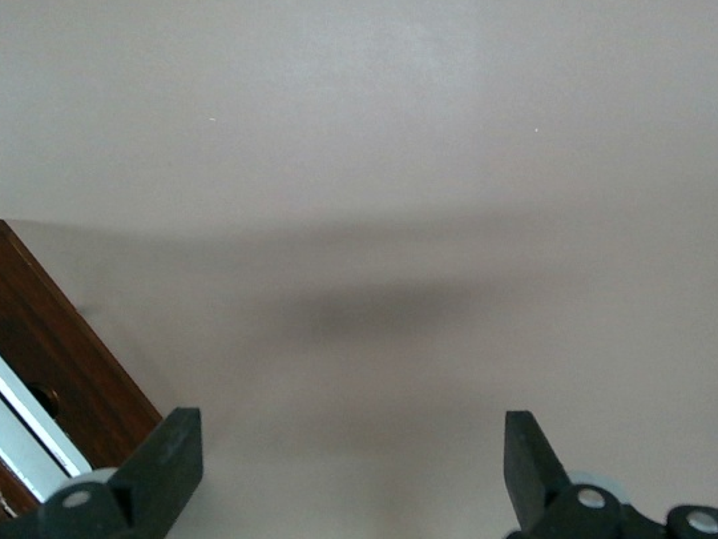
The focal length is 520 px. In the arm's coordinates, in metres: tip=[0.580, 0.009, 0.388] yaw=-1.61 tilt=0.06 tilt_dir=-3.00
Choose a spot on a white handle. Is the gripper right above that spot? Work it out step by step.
White handle: pixel (5, 413)
Where the gripper would land: (370, 193)
Error right in the picture ~ -0.289 m
Error up in the picture ~ -0.142 m
Picture right, in the arm's axes = (cos(yaw), sin(yaw)) = (cos(-1.61), sin(-1.61)) = (-0.039, -0.999)
Picture up, in the arm's axes = (-sin(yaw), cos(yaw)) = (0.999, -0.039)
Move = error right * picture right + error up * picture up = -0.289 * (-0.039, -0.999) + (-0.142) * (0.999, -0.039) = (-0.131, 0.294) m
Target = tip + move = (0.580, 0.009) + (-0.131, 0.294) = (0.449, 0.303) m
Length of the move = sqrt((-0.131)**2 + 0.294**2) = 0.322 m
Lined up (within 0.02 m)? 0.322 >= 0.02, so no
